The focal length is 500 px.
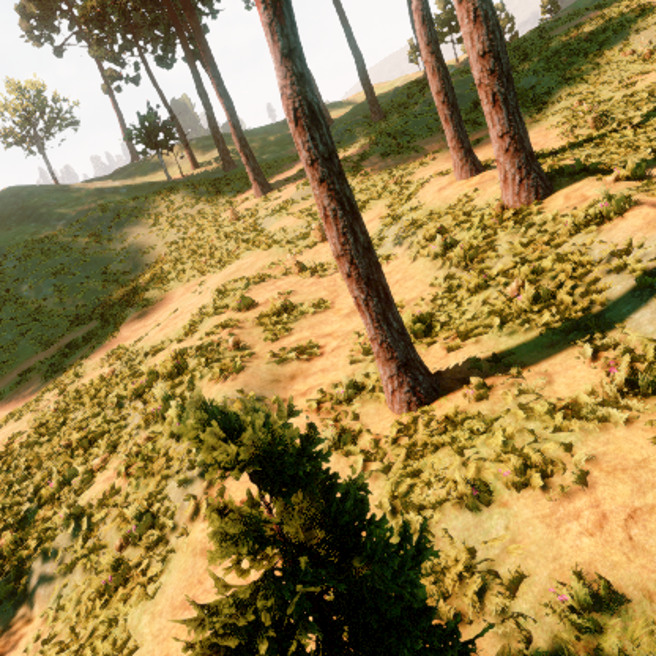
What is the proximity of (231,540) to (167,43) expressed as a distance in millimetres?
38707

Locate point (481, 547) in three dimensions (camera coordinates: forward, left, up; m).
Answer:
(5.53, -1.54, -2.21)

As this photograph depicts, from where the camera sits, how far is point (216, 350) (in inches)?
480

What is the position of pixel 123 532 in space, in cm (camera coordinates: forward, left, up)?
(850, 343, -335)

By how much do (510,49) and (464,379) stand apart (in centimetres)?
2882

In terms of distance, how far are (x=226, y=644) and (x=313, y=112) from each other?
5996 mm

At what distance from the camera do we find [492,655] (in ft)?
16.2

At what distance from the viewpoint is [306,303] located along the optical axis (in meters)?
13.5

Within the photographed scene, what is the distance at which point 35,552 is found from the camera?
9463 millimetres

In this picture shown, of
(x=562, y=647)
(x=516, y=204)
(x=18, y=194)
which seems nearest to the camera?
(x=562, y=647)

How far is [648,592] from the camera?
182 inches

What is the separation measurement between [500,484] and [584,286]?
13.5ft

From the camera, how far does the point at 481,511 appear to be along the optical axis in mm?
5886

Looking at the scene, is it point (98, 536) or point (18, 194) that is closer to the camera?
point (98, 536)

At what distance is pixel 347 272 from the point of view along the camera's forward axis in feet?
24.5

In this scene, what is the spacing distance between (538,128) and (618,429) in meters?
16.3

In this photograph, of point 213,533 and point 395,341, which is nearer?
point 213,533

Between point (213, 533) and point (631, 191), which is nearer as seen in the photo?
point (213, 533)

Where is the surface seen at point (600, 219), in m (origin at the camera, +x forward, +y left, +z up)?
(9.09, -4.72, 1.94)

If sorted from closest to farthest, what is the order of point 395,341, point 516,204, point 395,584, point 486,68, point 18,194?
point 395,584, point 395,341, point 486,68, point 516,204, point 18,194

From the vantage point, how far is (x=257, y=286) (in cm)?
1620

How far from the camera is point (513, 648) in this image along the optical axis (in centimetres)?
482

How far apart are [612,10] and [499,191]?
1958 centimetres
